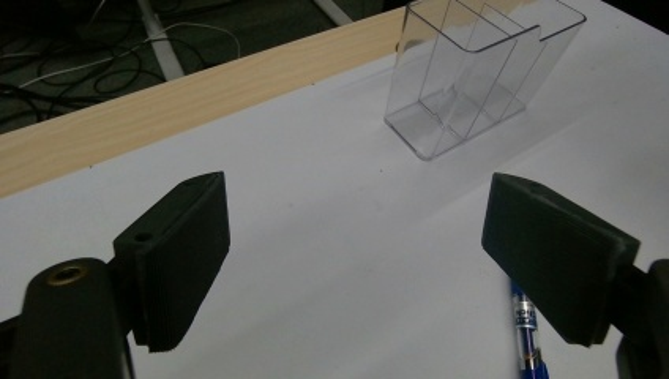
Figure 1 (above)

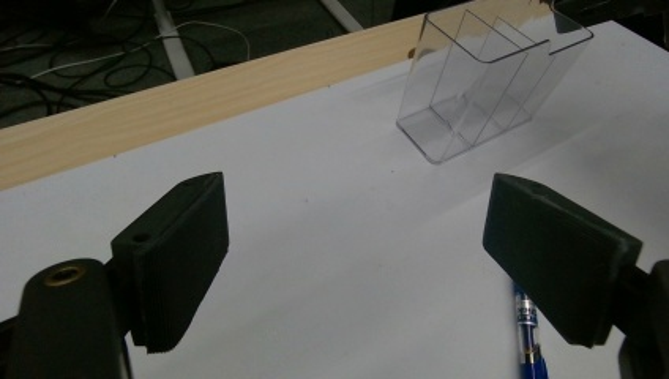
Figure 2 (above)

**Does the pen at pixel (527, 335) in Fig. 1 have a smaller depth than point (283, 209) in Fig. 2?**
Yep

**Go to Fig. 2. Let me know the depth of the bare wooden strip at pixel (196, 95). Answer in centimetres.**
35.2 cm

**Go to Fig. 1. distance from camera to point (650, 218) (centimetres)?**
25.6 cm

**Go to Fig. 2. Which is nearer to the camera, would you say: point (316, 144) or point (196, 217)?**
Point (196, 217)

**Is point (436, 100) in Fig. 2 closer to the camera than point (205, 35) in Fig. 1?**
Yep

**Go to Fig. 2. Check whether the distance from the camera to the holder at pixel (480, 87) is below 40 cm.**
Yep

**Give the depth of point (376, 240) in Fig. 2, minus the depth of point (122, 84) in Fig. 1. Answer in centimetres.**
-98.0 cm

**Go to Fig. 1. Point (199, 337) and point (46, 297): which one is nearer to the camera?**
Point (46, 297)

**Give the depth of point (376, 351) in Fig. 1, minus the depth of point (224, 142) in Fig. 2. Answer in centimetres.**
-9.3 cm

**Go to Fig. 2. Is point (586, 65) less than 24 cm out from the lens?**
Nope

